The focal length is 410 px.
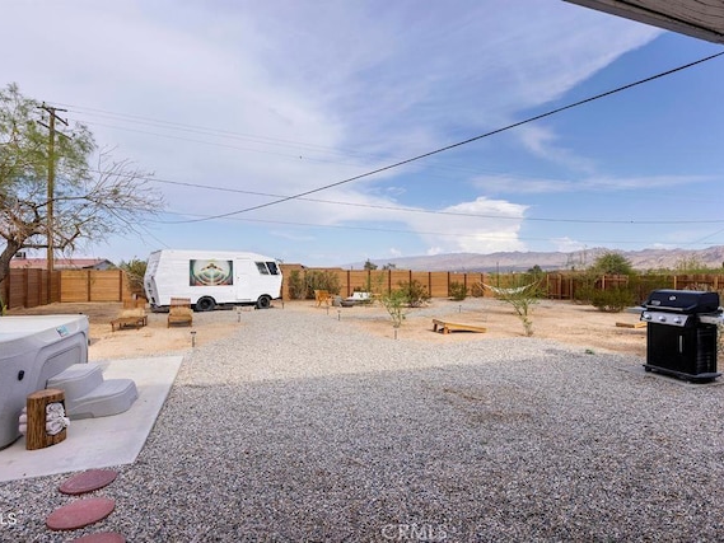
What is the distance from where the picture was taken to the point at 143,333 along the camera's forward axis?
30.7ft

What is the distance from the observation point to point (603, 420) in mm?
3701

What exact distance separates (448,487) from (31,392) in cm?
338

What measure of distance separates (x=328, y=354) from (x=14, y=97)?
9870 mm

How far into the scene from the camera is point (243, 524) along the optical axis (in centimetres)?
214

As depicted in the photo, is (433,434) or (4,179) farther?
(4,179)

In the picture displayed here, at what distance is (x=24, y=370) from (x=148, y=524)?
2028mm

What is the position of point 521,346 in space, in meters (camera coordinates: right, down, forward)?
(2.97, 1.40, 7.52)

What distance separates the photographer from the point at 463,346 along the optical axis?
7579 mm

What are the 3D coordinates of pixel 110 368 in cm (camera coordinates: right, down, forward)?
(-350, 135, 573)

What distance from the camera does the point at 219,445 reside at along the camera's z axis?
319 cm

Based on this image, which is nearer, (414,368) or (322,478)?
(322,478)

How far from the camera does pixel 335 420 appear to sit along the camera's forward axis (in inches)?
148

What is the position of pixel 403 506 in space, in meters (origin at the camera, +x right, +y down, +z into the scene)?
(0.24, 1.33, 2.29)

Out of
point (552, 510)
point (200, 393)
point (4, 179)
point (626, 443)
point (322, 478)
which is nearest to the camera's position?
point (552, 510)

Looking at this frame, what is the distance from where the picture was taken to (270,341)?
27.0 feet

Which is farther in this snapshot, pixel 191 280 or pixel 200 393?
pixel 191 280

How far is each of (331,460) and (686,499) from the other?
2.20 meters

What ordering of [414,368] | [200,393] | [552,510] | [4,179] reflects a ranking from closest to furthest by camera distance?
[552,510]
[200,393]
[414,368]
[4,179]

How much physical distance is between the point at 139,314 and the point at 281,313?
14.5ft

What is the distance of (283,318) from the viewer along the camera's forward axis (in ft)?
40.3

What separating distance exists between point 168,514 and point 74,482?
2.69 feet

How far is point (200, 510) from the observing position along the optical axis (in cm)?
227
